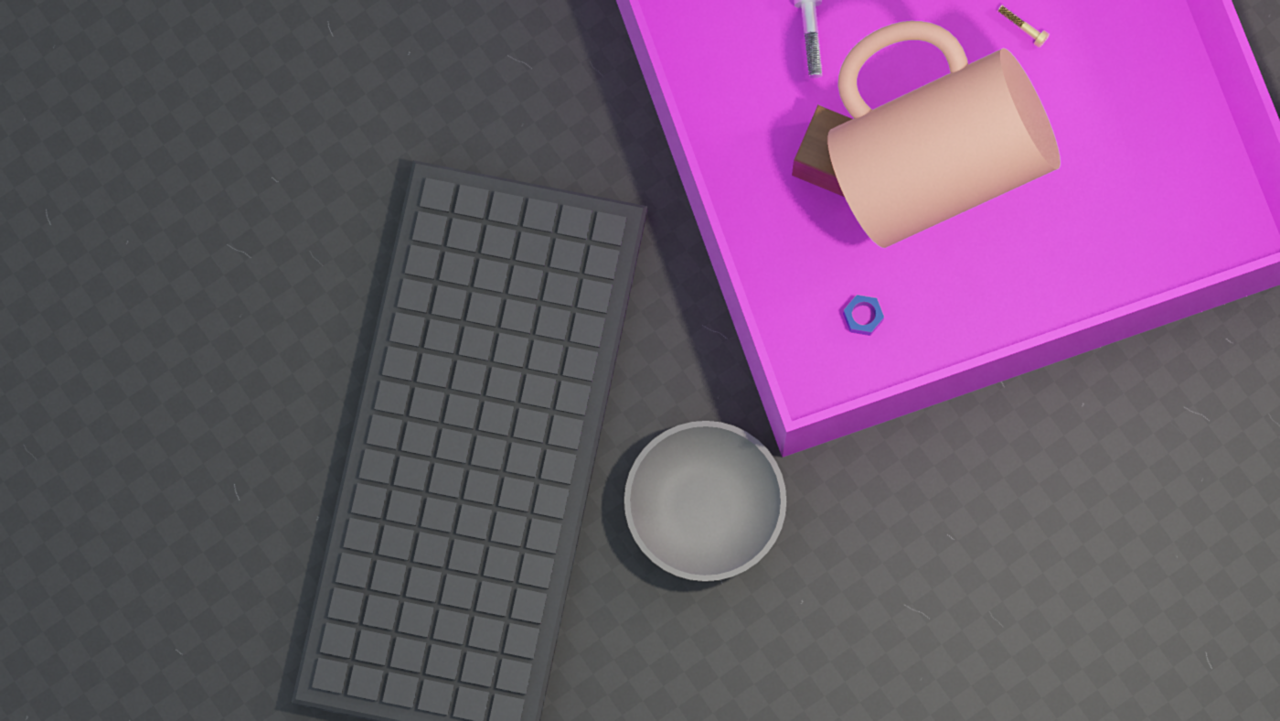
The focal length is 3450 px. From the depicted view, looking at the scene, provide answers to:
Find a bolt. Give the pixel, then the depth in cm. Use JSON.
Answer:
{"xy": [1025, 26], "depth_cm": 189.1}

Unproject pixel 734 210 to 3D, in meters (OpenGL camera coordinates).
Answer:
(0.052, 0.081, -1.879)

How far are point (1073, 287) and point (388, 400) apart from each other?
37.5 cm

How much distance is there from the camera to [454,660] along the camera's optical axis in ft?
5.96

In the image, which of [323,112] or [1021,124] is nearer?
[1021,124]

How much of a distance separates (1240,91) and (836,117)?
0.22m

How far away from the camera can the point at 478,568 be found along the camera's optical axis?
5.992 feet

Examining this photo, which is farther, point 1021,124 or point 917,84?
point 917,84

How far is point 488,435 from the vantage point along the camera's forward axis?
1844 millimetres

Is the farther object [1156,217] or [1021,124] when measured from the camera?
[1156,217]

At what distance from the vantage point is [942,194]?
70.08 inches

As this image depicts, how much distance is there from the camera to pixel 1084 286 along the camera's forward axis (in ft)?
6.13

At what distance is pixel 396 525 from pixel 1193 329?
0.44 metres

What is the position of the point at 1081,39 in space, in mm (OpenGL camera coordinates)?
(242, 176, -1897)

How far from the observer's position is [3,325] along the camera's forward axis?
1.87 m

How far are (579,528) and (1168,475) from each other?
0.32m

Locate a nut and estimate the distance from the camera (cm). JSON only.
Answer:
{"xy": [871, 305], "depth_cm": 185.9}

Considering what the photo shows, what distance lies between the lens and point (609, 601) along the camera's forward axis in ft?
6.04

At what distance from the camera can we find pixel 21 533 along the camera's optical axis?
1850 mm
